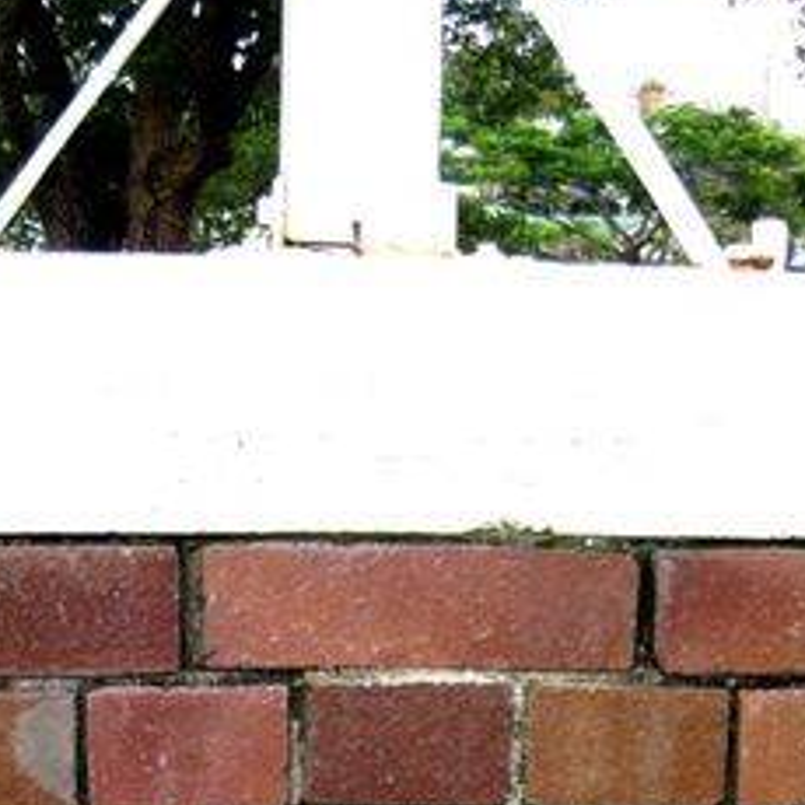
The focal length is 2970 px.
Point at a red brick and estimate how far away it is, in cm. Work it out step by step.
Position in the image: (418, 607)
Opposite edges: (204, 603), (635, 610)
Apparent size = √((635 - 204)² + (610 - 603)²) = 431 px
True size ≈ 22.7 cm
Distance from the camera = focal length × true size / apparent size = 2970 × 22.7 / 431 = 156.4 cm
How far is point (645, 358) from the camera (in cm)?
155.7
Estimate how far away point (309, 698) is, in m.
1.572
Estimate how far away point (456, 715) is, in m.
1.582
